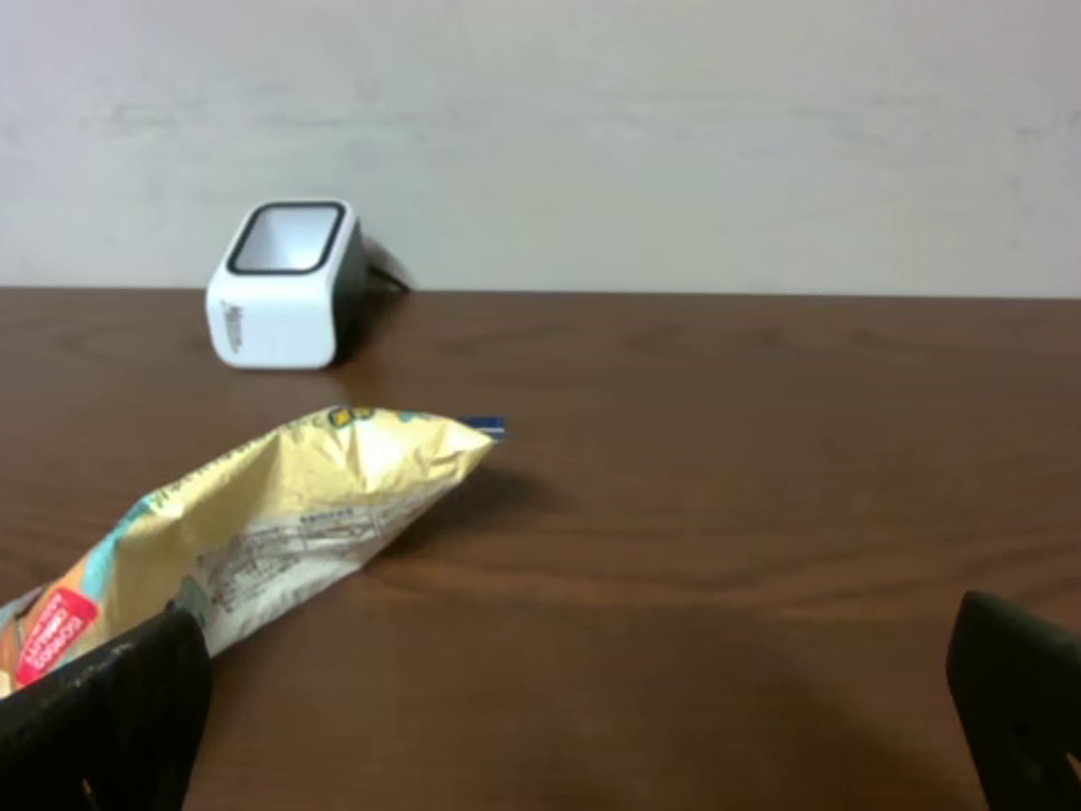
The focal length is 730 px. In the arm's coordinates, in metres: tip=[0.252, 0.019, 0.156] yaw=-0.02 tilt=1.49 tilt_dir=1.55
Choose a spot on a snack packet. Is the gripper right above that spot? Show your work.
Snack packet: pixel (233, 544)
Going straight down, the gripper lands: below the image
Error right in the image: about -0.131 m
Error up in the image: about 0.151 m
Image right, in the arm's axes = (cos(yaw), sin(yaw)) = (cos(-0.02), sin(-0.02)) = (1.000, -0.020)
Image up, in the arm's axes = (-sin(yaw), cos(yaw)) = (0.020, 1.000)
Move = error right * image right + error up * image up = -0.131 * (1.000, -0.020) + 0.151 * (0.020, 1.000) = (-0.128, 0.154) m
New position = tip + move = (0.252, 0.019) + (-0.128, 0.154) = (0.124, 0.173) m
Distance to move = sqrt((-0.128)^2 + 0.154^2) = 0.200 m
Lined up (within 0.02 m)? 0.200 >= 0.02, so no
